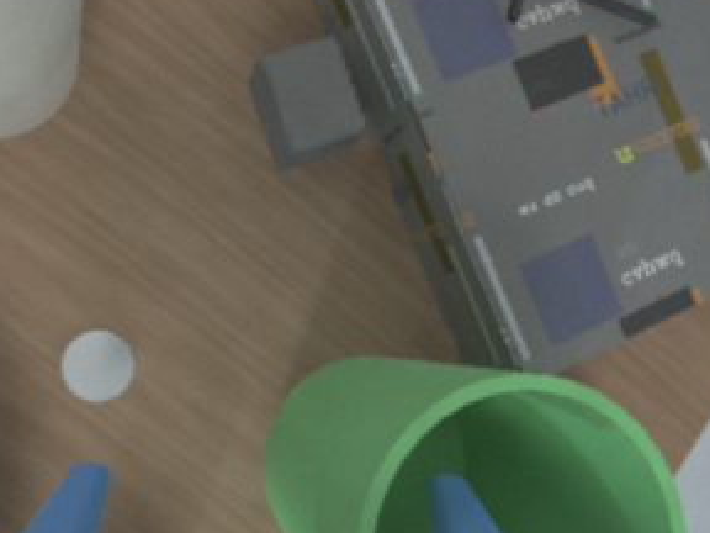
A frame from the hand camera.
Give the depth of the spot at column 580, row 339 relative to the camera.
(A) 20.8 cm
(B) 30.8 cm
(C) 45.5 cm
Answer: A
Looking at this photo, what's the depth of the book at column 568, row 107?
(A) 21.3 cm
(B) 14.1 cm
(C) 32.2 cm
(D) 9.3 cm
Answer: A
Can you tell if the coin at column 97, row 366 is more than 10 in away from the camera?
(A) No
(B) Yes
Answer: A
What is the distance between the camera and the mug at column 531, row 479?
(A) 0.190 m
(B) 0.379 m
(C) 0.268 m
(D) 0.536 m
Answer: A
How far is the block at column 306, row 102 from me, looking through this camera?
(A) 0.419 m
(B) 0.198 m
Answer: B
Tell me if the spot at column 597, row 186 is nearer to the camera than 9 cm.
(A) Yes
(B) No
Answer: B
